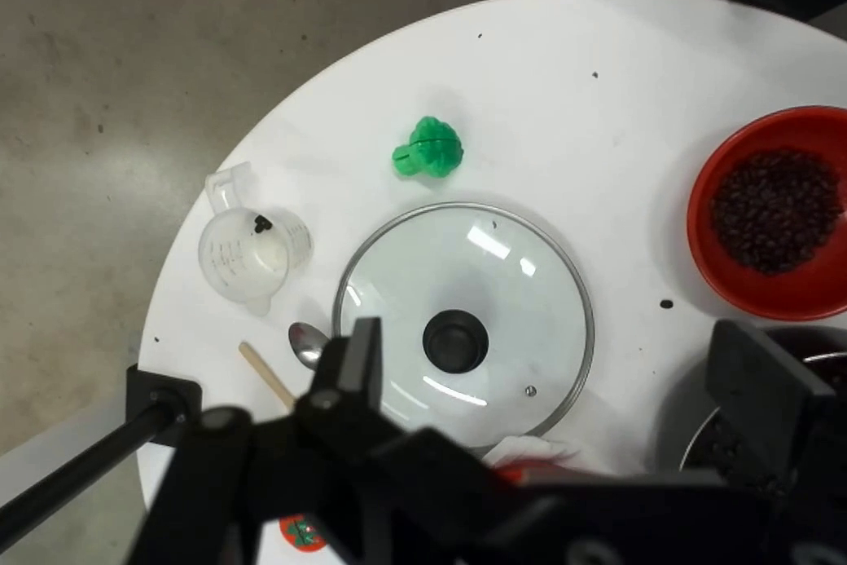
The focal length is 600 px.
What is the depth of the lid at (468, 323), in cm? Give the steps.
True size ≈ 24.6 cm
Edge pixels: (402, 215), (535, 433)
Apparent size = √((535 − 402)² + (433 − 215)²) = 255 px
Distance from the camera = focal length × true size / apparent size = 600 × 24.6 / 255 = 57.9 cm
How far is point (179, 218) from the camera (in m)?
1.42
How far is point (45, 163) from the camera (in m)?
1.45
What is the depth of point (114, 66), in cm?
138.0
